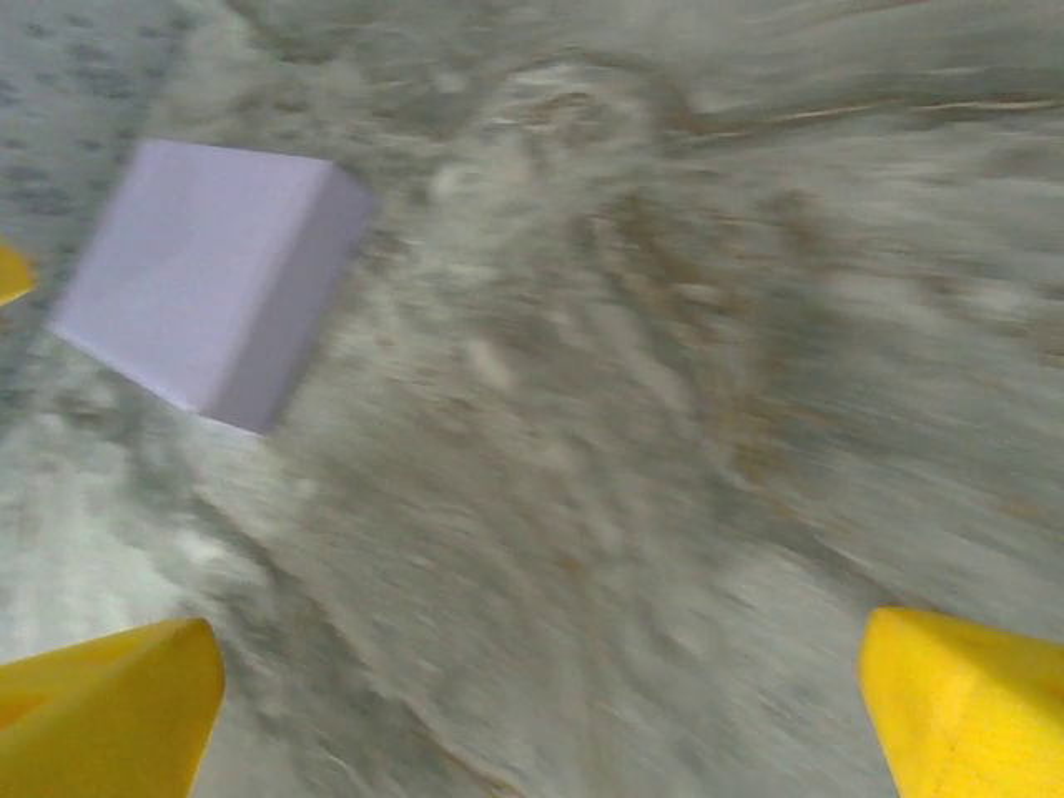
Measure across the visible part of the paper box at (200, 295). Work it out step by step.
Actual size ≈ 14.1 cm
Edges: (154, 391), (269, 154)
Size in pixels = √((269 - 154)² + (391 - 154)²) = 263 px
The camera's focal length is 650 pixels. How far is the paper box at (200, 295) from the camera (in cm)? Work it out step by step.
Distance = focal length × actual size / size in pixels = 650 × 14.1 / 263 = 34.8 cm
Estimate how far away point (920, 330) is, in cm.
20.8
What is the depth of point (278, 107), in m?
0.444
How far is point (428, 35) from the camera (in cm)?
38.5
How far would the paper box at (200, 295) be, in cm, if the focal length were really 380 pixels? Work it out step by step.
Distance = focal length × actual size / size in pixels = 380 × 14.1 / 263 = 20.4 cm
